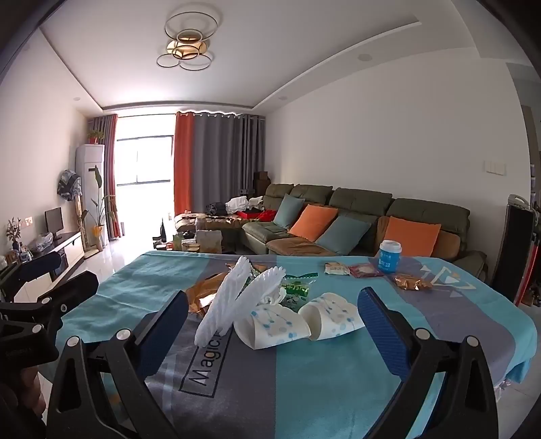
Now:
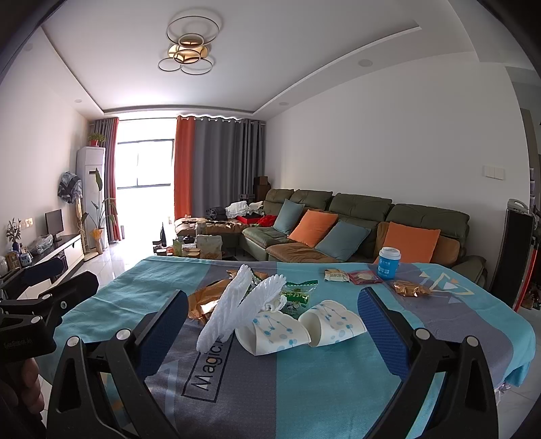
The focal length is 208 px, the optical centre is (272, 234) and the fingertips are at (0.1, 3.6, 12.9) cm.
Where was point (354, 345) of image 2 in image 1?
[355, 338]
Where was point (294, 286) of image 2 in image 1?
[294, 279]
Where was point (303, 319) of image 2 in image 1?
[303, 312]
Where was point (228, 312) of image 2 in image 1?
[226, 305]
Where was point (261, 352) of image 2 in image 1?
[260, 346]
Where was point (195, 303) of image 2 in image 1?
[194, 297]
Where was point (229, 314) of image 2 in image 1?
[227, 306]
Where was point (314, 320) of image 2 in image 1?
[315, 313]
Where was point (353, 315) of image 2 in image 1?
[354, 308]
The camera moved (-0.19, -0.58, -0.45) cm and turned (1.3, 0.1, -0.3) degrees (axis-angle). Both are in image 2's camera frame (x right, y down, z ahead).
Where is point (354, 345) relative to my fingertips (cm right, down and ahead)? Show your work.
Match in image 1: (355, 338)
Lens distortion: too large to triangulate
Estimated depth ≈ 24.8 cm
Right of the camera ≈ 11.6 cm
Down from the camera ≈ 15.7 cm
Offset = (right, down, depth) − fingertips = (11.6, 15.7, 24.8) − (0.1, 3.6, 12.9) = (11.5, 12.1, 11.9) cm
Between the fingers? no
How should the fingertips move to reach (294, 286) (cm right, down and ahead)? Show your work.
Match in image 1: (294, 279)
Lens distortion: small
Corrected for the turn = (294, 279) rotated by (-1.3, -0.1, 0.3) degrees = (293, 284)
Shift in y = 284 − 286 = -2 px, too small to triangulate
Estimated depth ≈ 34.0 cm
Right of the camera ≈ 3.7 cm
Down from the camera ≈ 8.7 cm
Offset = (right, down, depth) − fingertips = (3.7, 8.7, 34.0) − (0.1, 3.6, 12.9) = (3.6, 5.1, 21.1) cm
Between the fingers? no
